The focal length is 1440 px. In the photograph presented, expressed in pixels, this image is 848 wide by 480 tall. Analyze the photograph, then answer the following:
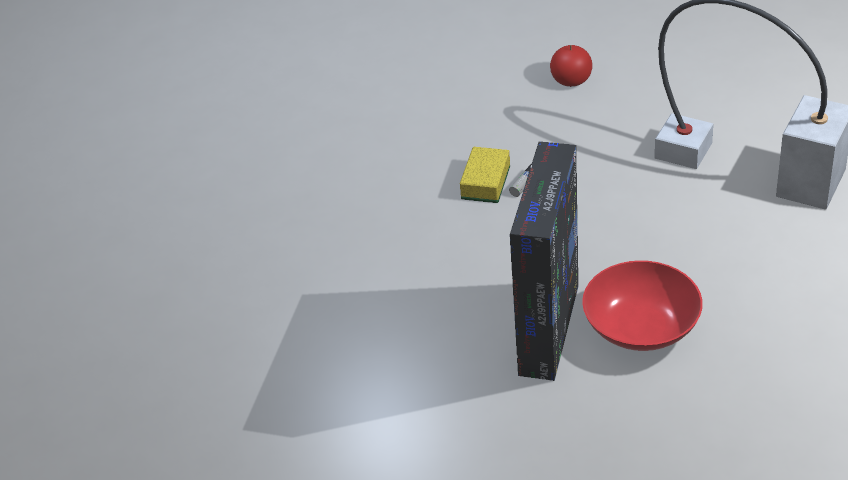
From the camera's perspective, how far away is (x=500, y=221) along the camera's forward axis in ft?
7.808

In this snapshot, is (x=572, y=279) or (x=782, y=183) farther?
(x=782, y=183)

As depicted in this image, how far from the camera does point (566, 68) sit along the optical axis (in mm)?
2584

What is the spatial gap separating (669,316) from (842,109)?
45.7cm

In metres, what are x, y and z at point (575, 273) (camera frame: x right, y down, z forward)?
(0.232, 0.051, 2.203)

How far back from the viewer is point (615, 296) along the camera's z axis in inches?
87.06

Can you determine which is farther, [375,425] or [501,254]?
[501,254]

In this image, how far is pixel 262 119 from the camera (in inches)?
103.86

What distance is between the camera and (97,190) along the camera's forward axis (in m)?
2.528

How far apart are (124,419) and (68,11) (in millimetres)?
1147

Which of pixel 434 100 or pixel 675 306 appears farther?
pixel 434 100

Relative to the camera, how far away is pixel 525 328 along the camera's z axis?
2.053 m

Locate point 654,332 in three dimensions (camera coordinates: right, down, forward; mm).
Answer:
(346, 139, 2163)

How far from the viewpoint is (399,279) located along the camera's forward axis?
2299 mm

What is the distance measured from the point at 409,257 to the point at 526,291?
0.376m

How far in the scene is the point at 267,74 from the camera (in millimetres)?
2740

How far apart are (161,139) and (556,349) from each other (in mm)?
917
